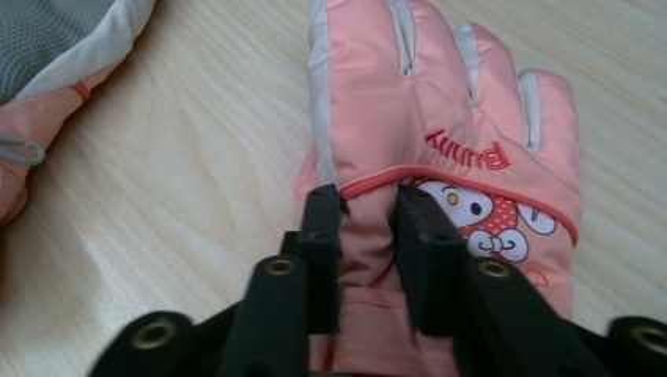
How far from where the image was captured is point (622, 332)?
0.184 feet

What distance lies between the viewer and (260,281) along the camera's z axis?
6.4cm

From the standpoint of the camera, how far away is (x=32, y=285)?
0.12 m

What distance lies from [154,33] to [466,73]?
0.15 m

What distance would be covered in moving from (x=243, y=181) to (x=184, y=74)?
0.214ft

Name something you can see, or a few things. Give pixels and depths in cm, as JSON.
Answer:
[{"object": "pink glove", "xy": [439, 134], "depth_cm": 9.9}]

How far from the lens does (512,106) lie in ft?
0.37

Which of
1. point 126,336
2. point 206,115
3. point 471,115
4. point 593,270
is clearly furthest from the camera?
point 206,115

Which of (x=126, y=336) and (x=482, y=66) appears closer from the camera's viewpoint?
(x=126, y=336)

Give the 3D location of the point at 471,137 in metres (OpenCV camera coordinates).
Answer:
(0.042, -0.015, 0.103)

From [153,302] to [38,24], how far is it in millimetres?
117

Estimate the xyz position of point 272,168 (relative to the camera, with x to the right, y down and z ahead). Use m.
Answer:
(-0.025, -0.008, 0.143)

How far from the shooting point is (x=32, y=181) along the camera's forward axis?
13.8 centimetres

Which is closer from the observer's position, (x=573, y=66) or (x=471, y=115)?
(x=471, y=115)

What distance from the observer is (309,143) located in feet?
0.49

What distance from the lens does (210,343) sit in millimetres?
61

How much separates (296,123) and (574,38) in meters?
0.15

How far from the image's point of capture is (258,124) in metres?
0.15
